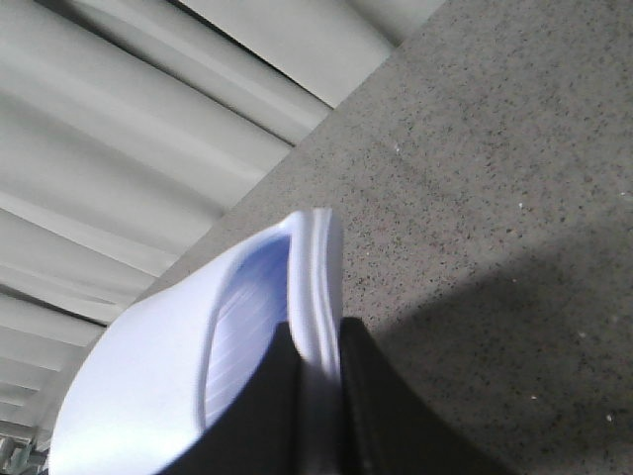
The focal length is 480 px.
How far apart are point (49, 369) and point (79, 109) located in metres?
0.694

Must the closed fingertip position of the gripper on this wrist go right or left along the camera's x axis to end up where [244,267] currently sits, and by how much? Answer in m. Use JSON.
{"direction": "left", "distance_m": 0.025}

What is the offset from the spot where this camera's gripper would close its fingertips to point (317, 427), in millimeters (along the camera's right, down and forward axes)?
(-1, 3, -33)

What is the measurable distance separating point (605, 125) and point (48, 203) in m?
0.650

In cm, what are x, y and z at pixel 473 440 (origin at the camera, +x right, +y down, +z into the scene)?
(7.7, 10.8, 24.6)

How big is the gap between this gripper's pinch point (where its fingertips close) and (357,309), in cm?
25.0

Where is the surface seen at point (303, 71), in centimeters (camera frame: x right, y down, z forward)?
(-1.8, -16.6, 51.8)

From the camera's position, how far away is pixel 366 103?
49.8 cm

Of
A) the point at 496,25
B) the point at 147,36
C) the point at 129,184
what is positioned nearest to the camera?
the point at 496,25

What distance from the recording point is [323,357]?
94mm

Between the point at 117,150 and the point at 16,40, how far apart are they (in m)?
0.181

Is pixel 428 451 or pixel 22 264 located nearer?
pixel 428 451

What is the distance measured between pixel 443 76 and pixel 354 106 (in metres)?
0.126

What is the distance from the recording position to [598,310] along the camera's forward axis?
22.6 cm

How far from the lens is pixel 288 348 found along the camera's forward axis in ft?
0.324

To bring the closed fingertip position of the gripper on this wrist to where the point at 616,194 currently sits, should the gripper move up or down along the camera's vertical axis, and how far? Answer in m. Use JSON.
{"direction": "up", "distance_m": 0.048}

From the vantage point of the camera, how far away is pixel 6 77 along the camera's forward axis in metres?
0.564

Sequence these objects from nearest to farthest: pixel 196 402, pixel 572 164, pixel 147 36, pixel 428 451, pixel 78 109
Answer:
pixel 428 451 → pixel 196 402 → pixel 572 164 → pixel 147 36 → pixel 78 109

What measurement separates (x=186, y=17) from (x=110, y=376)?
1.360 ft

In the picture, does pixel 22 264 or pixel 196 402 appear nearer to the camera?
pixel 196 402

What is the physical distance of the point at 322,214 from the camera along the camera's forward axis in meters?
0.124

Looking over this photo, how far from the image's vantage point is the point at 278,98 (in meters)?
0.546

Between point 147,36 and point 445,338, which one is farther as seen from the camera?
point 147,36

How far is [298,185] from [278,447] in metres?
0.482

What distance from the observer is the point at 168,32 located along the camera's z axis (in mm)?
486

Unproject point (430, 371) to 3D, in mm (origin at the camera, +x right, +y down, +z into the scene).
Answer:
(65, 85, 285)

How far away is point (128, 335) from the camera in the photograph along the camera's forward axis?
169 millimetres
